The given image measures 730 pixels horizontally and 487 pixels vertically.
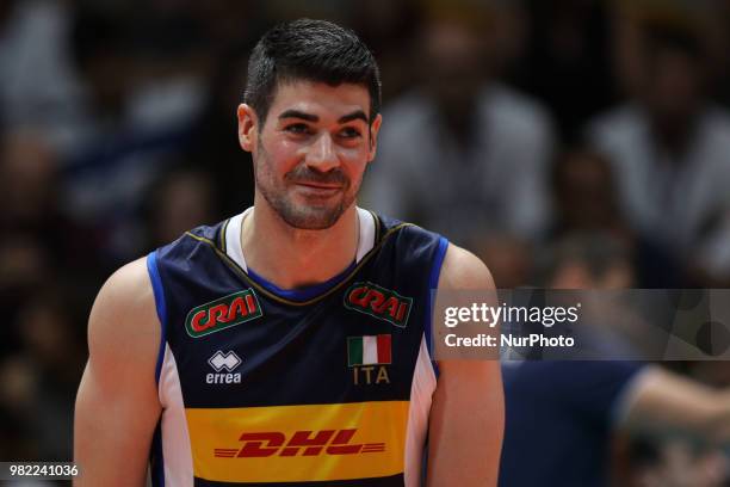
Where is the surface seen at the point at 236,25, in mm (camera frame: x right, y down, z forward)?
(-860, -1460, 16687)

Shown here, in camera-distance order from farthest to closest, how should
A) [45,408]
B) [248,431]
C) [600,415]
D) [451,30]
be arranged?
[451,30] > [45,408] > [600,415] > [248,431]

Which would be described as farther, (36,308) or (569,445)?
(36,308)

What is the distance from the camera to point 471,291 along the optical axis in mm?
7000

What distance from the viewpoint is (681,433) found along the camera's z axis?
962cm

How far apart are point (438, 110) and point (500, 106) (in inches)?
19.1

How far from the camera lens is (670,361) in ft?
27.8

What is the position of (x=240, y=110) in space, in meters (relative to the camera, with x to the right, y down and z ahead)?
(-0.35, -0.37, 6.99)

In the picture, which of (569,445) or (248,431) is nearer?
(248,431)

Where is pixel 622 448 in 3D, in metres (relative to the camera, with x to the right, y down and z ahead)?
(1.08, 0.86, 10.44)

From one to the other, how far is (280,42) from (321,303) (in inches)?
30.2

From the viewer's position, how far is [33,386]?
43.2 feet

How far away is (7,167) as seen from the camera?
15555 millimetres

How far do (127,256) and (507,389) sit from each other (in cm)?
601

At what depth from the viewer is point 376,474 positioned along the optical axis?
686 centimetres

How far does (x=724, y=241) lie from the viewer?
15039 millimetres

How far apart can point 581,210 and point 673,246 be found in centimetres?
80

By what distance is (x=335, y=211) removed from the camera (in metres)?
6.73

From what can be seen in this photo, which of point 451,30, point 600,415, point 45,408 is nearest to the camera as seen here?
point 600,415

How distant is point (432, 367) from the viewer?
273 inches

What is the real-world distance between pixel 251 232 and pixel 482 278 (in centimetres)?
69

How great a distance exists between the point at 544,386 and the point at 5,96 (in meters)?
8.33

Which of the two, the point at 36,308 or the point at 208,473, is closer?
the point at 208,473
